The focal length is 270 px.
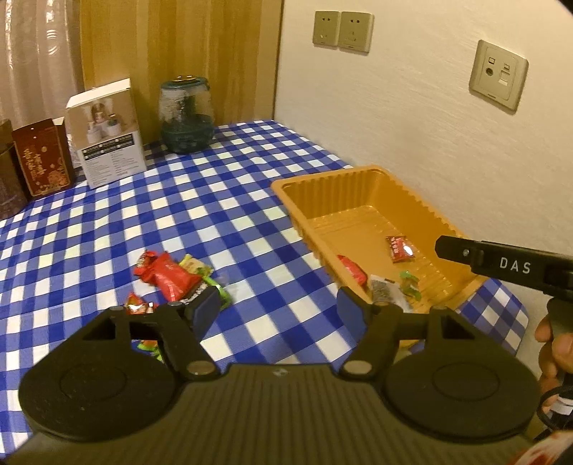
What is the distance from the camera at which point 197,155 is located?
56.3cm

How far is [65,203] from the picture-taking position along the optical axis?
1.341 ft

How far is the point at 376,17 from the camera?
0.364 metres

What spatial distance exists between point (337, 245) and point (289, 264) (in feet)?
0.265

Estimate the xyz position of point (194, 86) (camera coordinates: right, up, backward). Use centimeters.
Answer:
(-17.3, 28.8, -47.7)

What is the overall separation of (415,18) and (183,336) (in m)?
0.522

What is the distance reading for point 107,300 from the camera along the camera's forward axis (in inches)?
10.92

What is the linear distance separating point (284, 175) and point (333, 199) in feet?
0.451

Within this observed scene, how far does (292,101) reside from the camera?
674mm

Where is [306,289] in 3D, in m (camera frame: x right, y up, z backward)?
(0.033, -0.077, -0.318)

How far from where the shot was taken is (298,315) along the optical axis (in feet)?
0.950

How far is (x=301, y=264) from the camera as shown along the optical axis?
34.8cm

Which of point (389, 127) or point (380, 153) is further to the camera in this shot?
point (380, 153)

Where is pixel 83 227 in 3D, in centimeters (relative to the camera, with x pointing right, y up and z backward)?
(-33.6, -0.2, -36.8)

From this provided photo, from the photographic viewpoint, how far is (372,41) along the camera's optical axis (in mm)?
401

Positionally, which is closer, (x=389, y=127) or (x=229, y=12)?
(x=389, y=127)

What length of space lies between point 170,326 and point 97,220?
1.357 feet

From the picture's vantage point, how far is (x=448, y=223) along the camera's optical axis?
331mm

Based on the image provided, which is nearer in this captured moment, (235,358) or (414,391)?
(414,391)

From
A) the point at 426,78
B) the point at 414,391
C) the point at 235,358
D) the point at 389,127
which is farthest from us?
the point at 389,127

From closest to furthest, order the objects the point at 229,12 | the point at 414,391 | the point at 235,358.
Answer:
the point at 414,391
the point at 235,358
the point at 229,12

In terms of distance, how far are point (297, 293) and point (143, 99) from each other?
55.7 centimetres

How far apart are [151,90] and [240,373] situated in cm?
65.5
